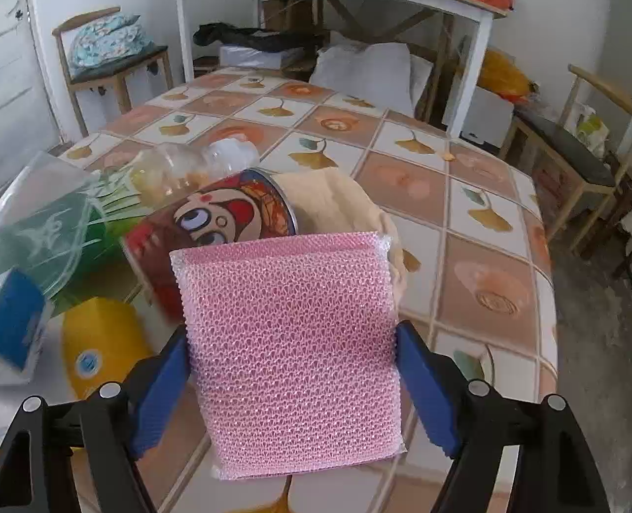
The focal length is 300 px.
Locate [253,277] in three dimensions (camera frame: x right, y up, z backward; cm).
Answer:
(-2.2, -0.7, -10.5)

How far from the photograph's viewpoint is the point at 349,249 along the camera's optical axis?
0.110m

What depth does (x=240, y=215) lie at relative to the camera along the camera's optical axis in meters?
0.155

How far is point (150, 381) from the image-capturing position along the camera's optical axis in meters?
0.069

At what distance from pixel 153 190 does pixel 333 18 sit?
83.90 inches

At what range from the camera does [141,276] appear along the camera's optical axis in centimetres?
13.0

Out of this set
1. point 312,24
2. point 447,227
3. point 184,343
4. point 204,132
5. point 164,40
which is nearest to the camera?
point 184,343

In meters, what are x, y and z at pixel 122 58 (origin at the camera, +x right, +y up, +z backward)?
(-0.844, 0.891, -0.929)

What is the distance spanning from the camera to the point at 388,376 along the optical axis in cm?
10.7

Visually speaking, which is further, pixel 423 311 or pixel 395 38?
pixel 395 38

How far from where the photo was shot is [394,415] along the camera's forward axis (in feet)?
0.351

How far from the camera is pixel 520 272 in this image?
9.17 inches

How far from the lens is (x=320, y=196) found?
23.0 cm

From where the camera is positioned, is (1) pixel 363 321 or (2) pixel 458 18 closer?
(1) pixel 363 321

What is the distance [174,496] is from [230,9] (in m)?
2.246

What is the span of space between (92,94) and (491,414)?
1571 millimetres

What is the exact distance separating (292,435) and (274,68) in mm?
1258

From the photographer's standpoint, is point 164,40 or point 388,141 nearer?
point 388,141

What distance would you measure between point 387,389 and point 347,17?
195.9cm

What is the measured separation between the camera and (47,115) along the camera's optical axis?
100.9 cm

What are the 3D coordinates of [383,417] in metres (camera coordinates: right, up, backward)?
(0.027, -0.063, -0.106)

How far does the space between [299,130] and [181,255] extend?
298mm

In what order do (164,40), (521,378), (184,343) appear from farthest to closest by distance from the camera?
(164,40), (521,378), (184,343)
